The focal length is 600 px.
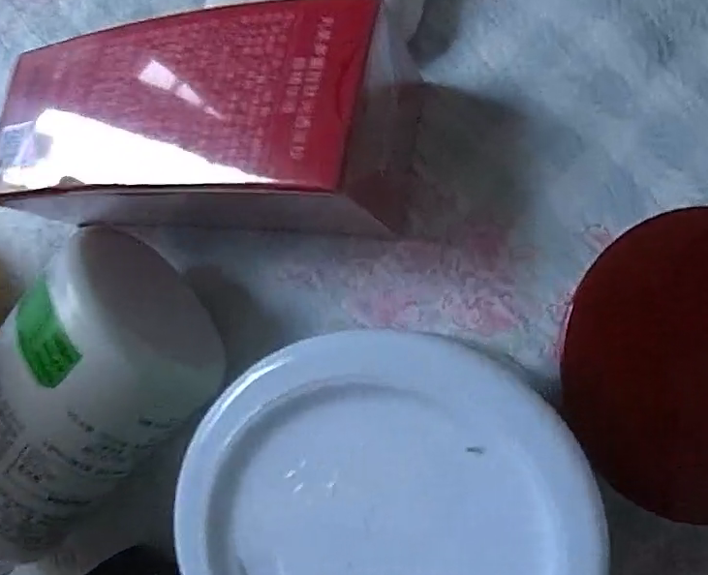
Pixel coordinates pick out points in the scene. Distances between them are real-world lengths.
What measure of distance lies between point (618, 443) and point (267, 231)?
0.313 ft

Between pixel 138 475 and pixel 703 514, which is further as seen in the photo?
pixel 138 475

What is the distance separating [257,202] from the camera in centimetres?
11.6

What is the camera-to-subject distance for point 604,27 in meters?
0.12

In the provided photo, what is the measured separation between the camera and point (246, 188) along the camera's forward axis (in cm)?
10.7

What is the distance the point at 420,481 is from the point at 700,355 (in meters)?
0.05

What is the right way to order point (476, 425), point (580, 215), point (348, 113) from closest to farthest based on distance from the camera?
point (476, 425) < point (348, 113) < point (580, 215)

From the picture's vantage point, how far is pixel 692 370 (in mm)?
81

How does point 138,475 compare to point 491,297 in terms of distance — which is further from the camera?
point 138,475

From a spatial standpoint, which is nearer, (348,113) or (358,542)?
(358,542)

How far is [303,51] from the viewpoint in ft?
0.35

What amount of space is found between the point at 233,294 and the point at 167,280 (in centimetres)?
2.0

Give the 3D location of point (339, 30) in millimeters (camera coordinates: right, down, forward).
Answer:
(-4, -48, 104)

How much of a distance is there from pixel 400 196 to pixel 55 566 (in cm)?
15.2

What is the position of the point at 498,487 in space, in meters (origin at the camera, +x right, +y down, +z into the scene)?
(0.020, 0.027, 0.076)

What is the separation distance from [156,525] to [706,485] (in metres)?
0.14

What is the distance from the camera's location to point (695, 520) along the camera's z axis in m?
0.08

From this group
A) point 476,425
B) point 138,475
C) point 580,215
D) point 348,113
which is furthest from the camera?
point 138,475

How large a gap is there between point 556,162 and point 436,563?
0.294 ft

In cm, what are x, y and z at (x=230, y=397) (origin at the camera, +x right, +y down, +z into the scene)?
(-1.9, 1.6, 8.9)

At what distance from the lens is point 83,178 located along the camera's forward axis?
4.71 inches

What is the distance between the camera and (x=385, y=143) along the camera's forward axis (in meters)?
0.12

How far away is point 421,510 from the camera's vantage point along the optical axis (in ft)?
0.26
